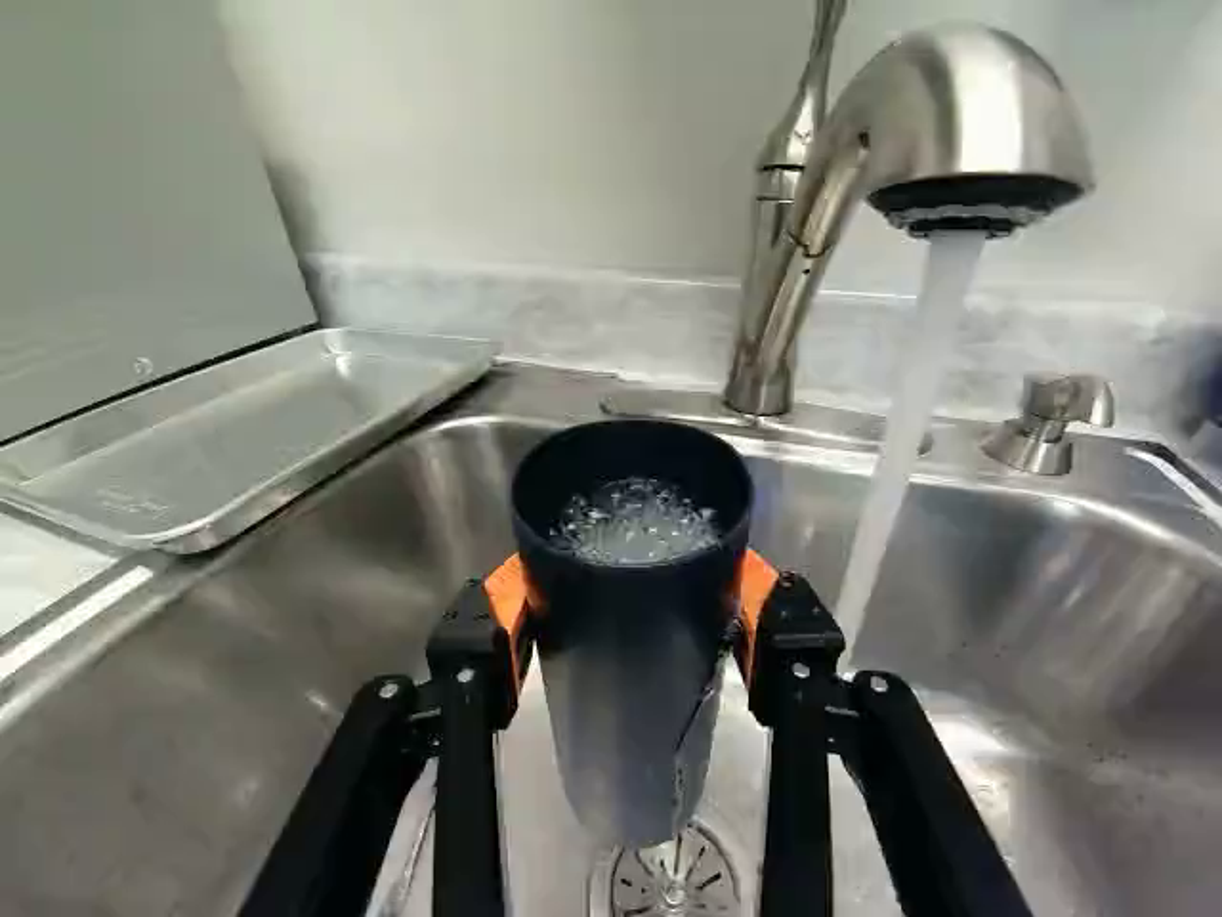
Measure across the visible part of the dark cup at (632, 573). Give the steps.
Physical span: about 14.7 cm
Edge pixels: (632, 421), (632, 845)
Span in the image = 845 - 421 = 424 px
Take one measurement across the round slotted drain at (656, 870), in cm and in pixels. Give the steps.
Physical span: about 8.1 cm
Edge pixels: (611, 870), (732, 870)
Span in the image = 732 - 611 = 121 px
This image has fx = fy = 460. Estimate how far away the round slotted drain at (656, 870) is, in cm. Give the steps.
Distance = focal length * physical span / span in the image = 460 * 8.1 / 121 = 30.8 cm
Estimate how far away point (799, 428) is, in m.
0.345
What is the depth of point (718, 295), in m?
0.414
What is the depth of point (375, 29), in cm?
39.8
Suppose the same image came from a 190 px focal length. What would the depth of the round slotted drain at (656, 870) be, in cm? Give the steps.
Distance = focal length * physical span / span in the image = 190 * 8.1 / 121 = 12.7 cm
